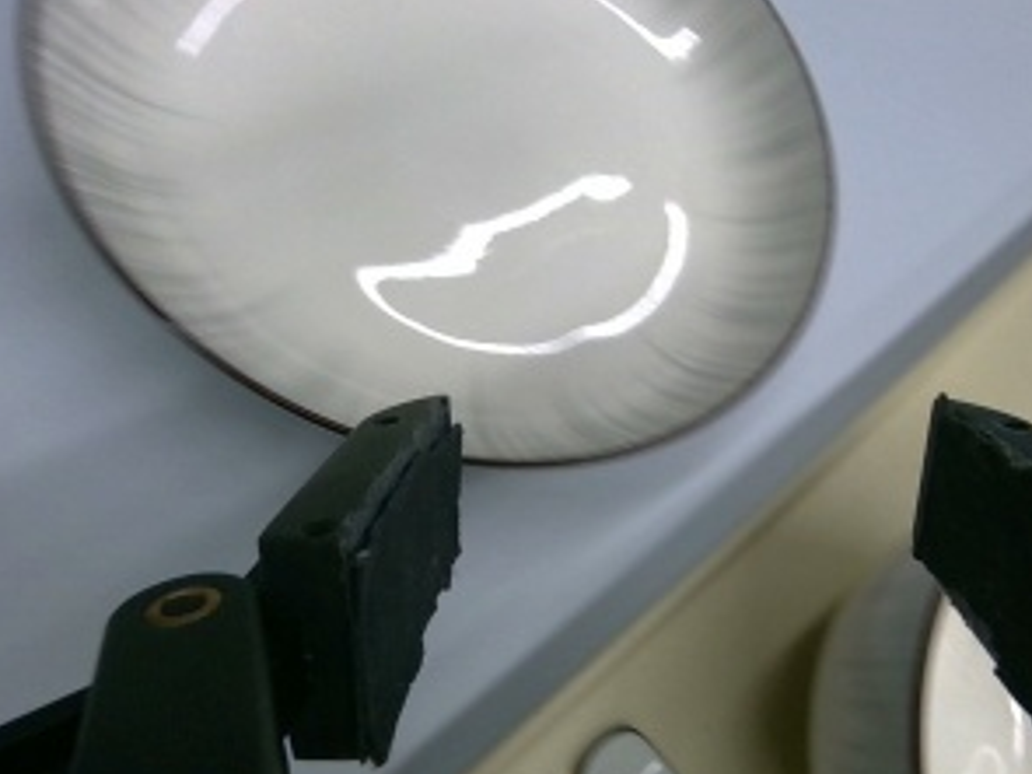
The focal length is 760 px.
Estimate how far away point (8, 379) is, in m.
0.150
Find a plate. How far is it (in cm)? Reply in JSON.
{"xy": [439, 187], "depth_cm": 18.9}
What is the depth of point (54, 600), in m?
0.145
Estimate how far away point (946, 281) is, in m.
0.260
